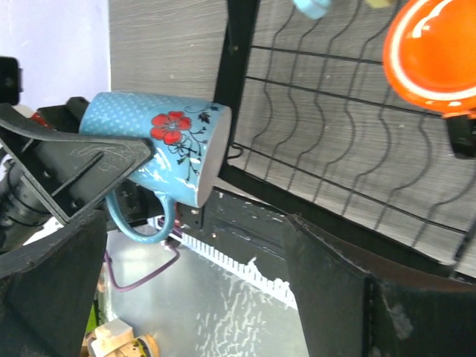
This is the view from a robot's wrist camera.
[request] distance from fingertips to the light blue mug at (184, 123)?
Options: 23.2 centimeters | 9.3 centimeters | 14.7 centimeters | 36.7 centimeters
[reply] 9.3 centimeters
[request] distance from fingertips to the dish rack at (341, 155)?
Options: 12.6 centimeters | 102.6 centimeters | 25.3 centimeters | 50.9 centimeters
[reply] 25.3 centimeters
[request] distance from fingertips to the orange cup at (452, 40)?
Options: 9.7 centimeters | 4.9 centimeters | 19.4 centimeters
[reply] 19.4 centimeters
